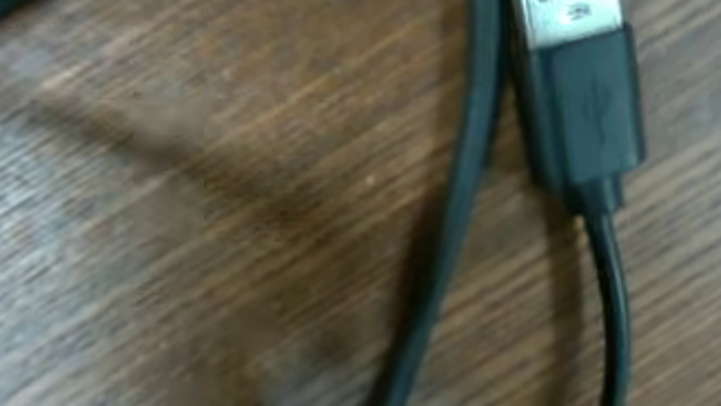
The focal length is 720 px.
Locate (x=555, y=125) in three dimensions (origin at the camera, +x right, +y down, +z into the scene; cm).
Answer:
(2.4, -0.9, 8.5)

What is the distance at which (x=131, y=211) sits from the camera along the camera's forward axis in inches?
3.36

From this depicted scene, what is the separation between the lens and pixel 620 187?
0.090m

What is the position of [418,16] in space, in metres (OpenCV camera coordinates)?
(0.007, -0.021, 0.083)

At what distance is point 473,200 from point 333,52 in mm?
25

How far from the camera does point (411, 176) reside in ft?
0.291

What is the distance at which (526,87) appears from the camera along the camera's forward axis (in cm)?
8.5

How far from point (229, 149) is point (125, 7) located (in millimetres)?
19

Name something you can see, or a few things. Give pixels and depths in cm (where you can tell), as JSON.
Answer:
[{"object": "cable", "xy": [451, 262]}, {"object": "silvery USB plug", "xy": [571, 18], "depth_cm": 8.3}]

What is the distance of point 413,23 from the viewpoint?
0.083 m

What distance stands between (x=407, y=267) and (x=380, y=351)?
0.040 ft

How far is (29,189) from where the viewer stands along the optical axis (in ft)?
0.273

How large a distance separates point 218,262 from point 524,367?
0.044 meters

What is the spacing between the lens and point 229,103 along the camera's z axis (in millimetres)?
83

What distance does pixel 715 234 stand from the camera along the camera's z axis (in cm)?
9.7
